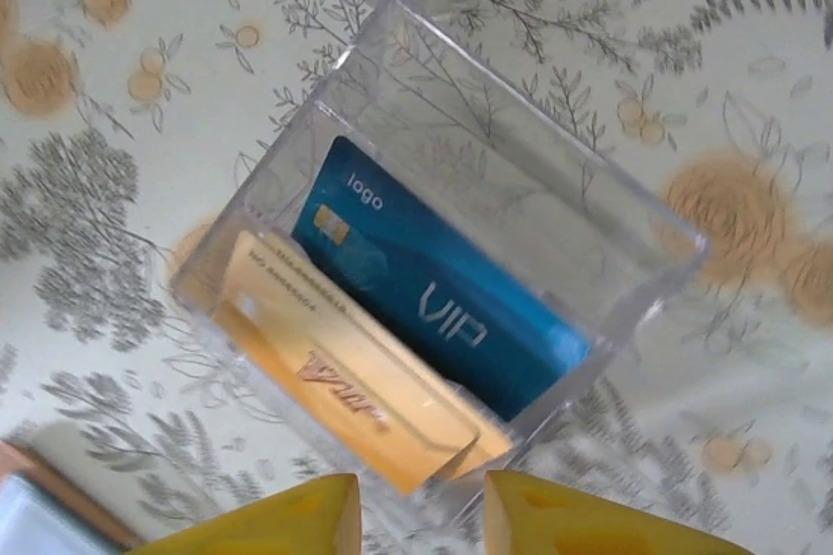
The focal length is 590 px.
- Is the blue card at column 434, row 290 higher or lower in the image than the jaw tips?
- higher
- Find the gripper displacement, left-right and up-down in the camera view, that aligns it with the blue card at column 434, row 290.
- 0.5 cm to the right, 0.0 cm up
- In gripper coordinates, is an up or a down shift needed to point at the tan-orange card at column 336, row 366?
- down
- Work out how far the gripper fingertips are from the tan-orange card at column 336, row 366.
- 8.2 cm
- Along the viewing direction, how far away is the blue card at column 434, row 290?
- 16.1 cm
